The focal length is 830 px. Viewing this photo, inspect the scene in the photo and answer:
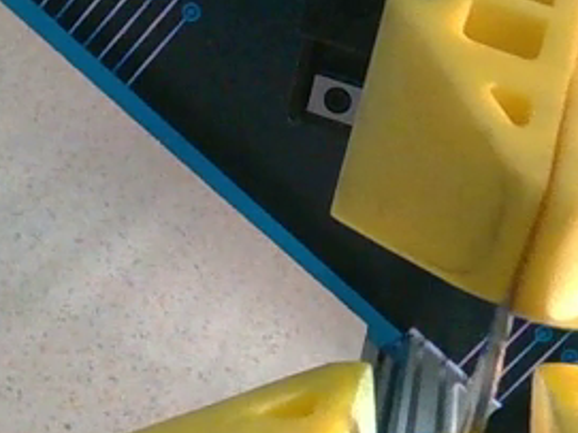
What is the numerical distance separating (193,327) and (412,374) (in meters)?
0.263

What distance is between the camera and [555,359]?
31.93 inches

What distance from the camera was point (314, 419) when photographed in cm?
8.0

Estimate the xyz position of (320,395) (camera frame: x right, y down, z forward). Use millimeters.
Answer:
(3, 17, 85)

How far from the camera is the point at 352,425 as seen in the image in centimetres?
7.9

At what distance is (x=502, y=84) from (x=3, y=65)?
648 millimetres

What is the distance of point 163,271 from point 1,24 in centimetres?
27.5

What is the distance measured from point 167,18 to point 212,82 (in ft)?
0.243

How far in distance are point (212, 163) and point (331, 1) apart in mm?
683

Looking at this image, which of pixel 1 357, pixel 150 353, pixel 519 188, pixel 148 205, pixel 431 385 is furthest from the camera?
pixel 431 385

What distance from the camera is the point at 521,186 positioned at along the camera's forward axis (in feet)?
0.267

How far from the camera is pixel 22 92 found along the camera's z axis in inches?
26.46

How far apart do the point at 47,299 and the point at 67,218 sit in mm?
87

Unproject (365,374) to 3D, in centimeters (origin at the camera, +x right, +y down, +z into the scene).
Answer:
(0.8, 1.6, 8.9)

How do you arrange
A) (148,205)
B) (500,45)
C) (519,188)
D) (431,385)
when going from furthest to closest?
(431,385) > (148,205) > (500,45) > (519,188)

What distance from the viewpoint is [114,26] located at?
82.3cm

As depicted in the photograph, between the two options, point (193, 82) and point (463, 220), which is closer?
point (463, 220)

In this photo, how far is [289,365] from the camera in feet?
2.117

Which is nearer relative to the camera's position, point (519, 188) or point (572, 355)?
point (519, 188)

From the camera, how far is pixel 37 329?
497mm

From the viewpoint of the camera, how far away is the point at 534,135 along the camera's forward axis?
0.085m

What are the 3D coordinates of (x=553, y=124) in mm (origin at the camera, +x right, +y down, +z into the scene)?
(29, -10, 87)

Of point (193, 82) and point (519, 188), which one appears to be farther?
point (193, 82)
